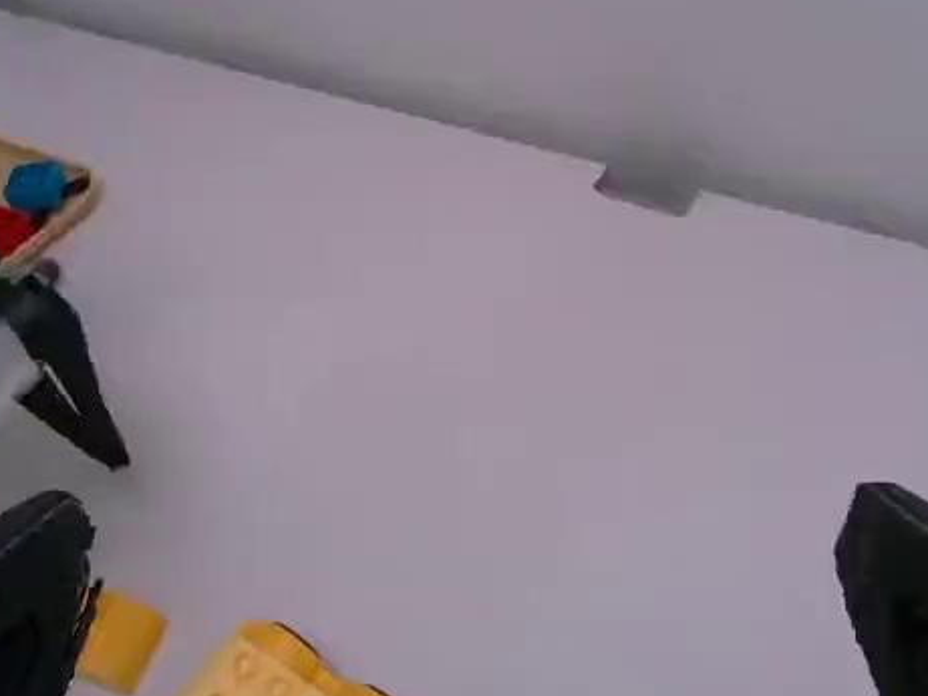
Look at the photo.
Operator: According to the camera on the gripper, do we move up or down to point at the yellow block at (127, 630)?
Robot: down
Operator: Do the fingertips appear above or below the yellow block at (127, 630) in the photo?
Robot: above
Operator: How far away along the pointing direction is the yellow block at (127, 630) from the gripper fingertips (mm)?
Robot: 158
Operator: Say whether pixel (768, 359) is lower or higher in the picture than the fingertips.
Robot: higher
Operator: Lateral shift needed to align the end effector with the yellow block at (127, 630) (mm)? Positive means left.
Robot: +145
